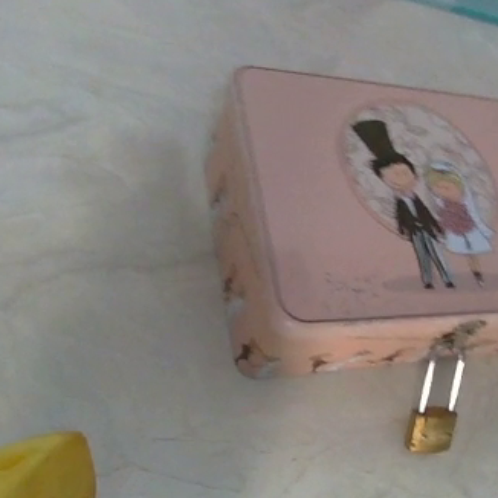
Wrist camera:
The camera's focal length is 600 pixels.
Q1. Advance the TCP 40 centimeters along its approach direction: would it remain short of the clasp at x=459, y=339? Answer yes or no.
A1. no

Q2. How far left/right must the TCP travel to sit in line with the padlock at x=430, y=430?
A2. 2.9 inches to the right

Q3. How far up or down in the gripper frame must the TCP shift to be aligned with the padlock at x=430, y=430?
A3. 7.8 inches down

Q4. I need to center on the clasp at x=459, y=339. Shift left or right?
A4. right

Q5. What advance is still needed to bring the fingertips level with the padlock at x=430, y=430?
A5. approximately 8.4 inches

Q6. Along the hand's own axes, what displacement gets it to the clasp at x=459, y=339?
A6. 3.5 inches to the right, 5.6 inches down and 9.1 inches forward

